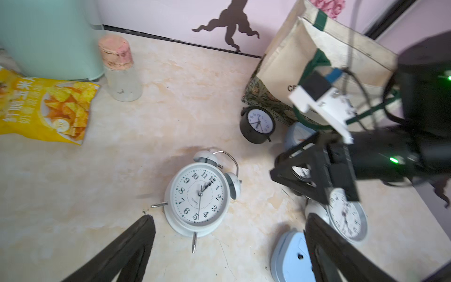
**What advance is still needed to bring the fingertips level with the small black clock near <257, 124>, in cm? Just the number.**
30.6

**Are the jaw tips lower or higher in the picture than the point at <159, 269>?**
higher

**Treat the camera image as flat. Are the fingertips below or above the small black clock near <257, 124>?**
below

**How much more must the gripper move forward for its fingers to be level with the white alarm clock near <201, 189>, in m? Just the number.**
0.140

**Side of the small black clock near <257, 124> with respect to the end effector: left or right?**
right

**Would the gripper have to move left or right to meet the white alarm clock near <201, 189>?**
left

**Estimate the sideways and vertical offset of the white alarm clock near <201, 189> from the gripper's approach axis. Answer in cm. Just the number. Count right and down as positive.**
[-4.5, 11.2]

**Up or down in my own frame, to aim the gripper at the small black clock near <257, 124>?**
down

